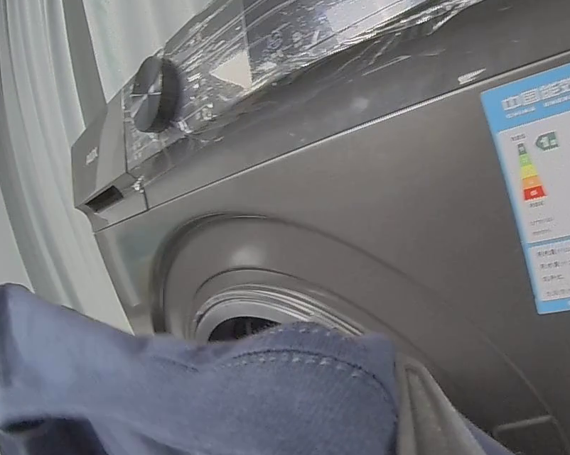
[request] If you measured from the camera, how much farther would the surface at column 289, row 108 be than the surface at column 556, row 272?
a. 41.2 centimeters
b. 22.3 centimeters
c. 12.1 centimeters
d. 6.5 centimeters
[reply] d
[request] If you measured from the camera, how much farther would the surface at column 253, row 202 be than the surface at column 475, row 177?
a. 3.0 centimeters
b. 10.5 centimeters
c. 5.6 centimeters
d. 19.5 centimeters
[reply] b
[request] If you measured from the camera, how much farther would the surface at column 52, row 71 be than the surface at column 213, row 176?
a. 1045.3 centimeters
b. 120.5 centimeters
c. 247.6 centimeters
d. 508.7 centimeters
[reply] b
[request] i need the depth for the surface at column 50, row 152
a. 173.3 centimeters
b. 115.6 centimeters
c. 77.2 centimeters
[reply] a
